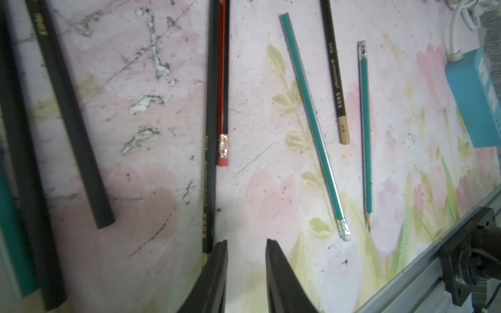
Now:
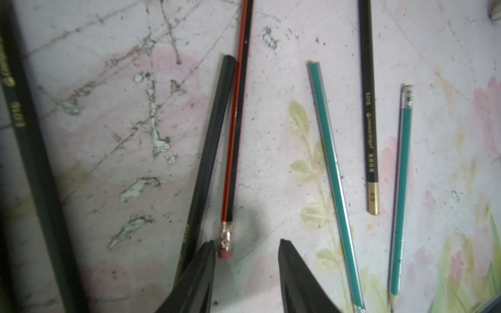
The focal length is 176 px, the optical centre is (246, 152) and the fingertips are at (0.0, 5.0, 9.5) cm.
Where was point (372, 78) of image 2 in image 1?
[333, 32]
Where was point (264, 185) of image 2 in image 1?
[252, 112]
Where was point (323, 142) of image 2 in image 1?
[298, 81]
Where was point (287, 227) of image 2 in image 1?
[274, 149]
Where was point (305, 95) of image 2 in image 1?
[280, 41]
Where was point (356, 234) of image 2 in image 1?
[333, 161]
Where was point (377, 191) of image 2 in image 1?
[346, 124]
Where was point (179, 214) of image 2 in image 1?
[181, 129]
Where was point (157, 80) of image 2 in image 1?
[155, 15]
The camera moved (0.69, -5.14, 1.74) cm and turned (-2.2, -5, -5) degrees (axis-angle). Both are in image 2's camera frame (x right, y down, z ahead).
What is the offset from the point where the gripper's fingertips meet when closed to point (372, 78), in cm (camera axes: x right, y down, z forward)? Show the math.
In image 1: (333, 32)
Lens distortion: small, but non-square pixels can throw off triangulation
Estimated depth ~ 13.6 cm
Right of the camera ~ 9.7 cm
Down from the camera ~ -5.4 cm
From the fingertips = (right, down, depth) - fingertips = (9.7, -5.4, 13.6) - (0.0, 5.0, 9.5) = (9.7, -10.4, 4.1) cm
Between the fingers? no
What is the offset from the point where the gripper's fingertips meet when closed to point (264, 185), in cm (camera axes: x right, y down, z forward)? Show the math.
In image 1: (252, 112)
Lens distortion: small
Without the rotation = (252, 112) rotated by (2.2, 5, 5) degrees = (271, 106)
Parallax in y = 106 - 185 = -79 px
Pixels from centre = 106 - 152 = -46 px
Depth = (focal length * move down - pixels from centre * move ahead) / parallax = (176 * (-5.14) - (-46) * 1.74) / (-79) = (-904.64 - (-80.04)) / (-79) = -824.6 / (-79) = 10.4 cm
Right of the camera ~ 1.0 cm
Down from the camera ~ 1.8 cm
From the fingertips = (right, down, depth) - fingertips = (1.0, 1.8, 10.4) - (0.0, 5.0, 9.5) = (1.0, -3.2, 0.9) cm
Between the fingers? no
